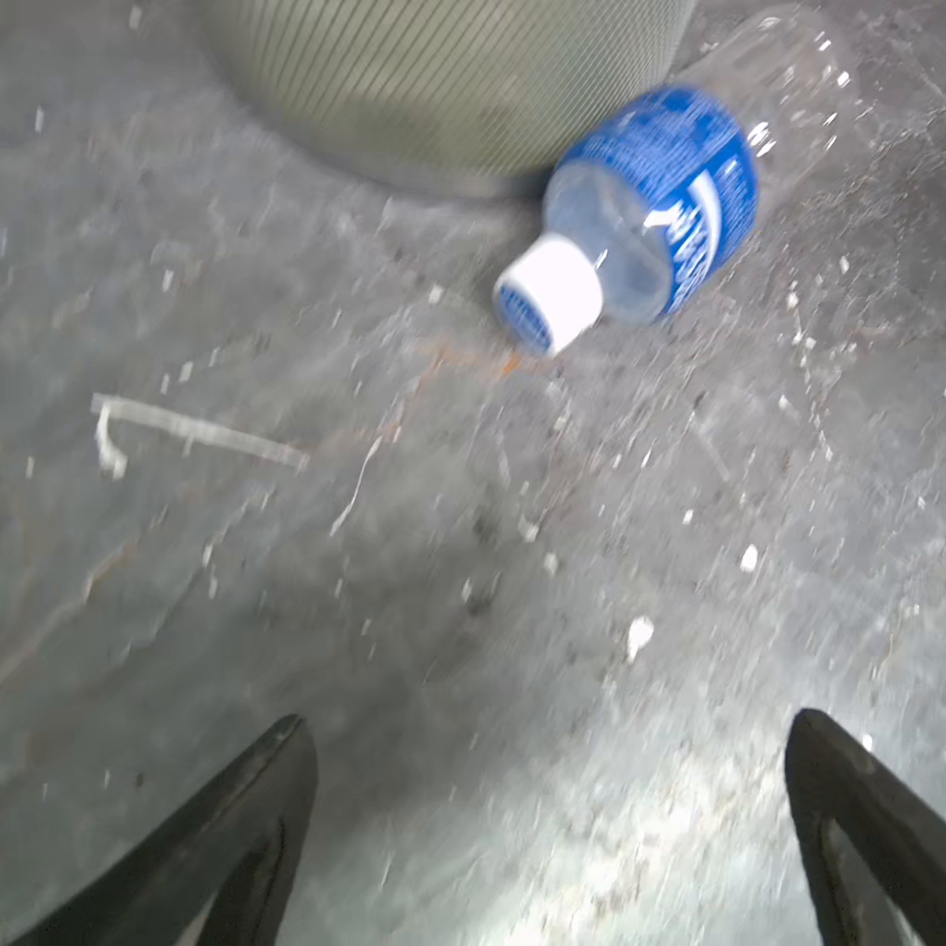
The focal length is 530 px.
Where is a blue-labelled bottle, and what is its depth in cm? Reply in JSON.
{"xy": [661, 191], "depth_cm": 16.1}
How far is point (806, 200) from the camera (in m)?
0.257
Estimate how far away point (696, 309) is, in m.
0.227
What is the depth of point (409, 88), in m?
0.175
